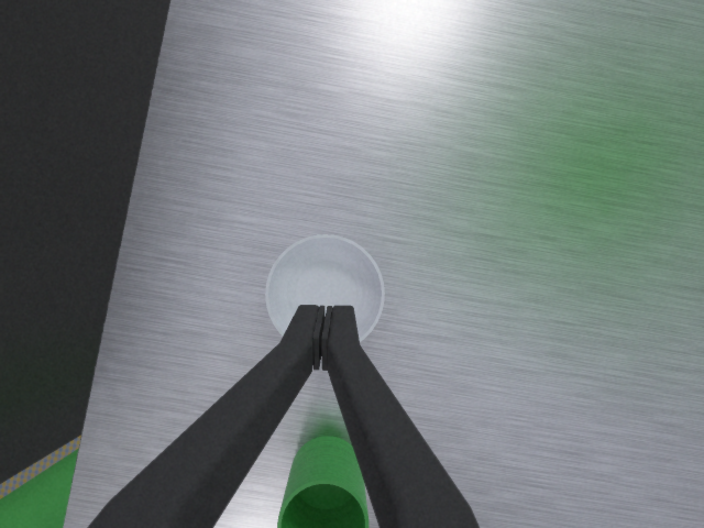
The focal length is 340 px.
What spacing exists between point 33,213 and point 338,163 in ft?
1.836

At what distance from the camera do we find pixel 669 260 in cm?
36.7

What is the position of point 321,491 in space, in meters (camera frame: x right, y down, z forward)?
(-0.030, 0.225, 0.340)

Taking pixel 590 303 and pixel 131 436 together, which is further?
pixel 590 303

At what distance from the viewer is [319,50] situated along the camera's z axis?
36.2cm

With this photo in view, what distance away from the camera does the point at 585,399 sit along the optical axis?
1.173 ft

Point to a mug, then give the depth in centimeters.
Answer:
(325, 499), 34.0 centimeters

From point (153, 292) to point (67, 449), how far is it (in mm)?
1071

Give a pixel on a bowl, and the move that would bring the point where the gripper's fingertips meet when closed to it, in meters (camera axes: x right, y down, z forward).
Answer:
(326, 281), offset (-0.015, -0.006, 0.206)

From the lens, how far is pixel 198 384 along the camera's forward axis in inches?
13.55

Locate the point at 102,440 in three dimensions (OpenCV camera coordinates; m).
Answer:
(-0.246, 0.174, 0.339)

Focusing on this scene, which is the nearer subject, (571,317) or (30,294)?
(571,317)

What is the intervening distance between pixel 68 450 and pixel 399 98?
1.328 metres

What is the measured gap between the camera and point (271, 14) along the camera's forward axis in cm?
36.2

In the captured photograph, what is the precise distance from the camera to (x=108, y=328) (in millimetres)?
343

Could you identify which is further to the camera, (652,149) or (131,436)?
(652,149)

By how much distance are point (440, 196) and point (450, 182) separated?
0.061 ft

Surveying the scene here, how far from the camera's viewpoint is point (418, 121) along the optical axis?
363mm

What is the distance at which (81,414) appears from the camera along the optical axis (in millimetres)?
776
